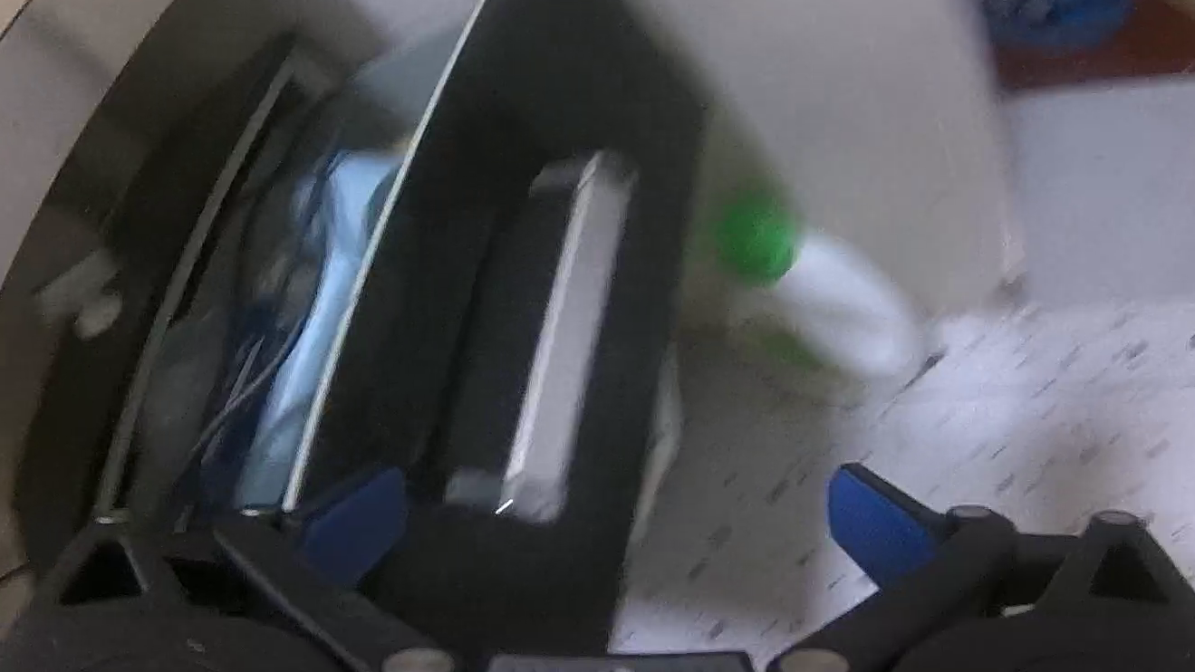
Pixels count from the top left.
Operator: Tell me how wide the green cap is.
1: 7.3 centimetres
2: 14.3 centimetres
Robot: 1
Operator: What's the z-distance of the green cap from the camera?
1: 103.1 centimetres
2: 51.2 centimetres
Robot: 2
